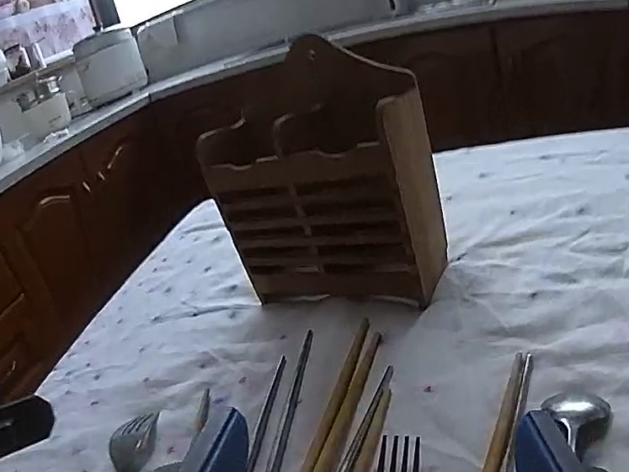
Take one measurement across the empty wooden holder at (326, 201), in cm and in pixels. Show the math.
Actual size ≈ 18.9 cm
Edges: (295, 40), (338, 298)
Apparent size = √((338 − 295)² + (298 − 40)²) = 262 px
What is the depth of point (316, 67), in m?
0.341
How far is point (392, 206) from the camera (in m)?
0.313
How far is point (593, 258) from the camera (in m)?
0.339
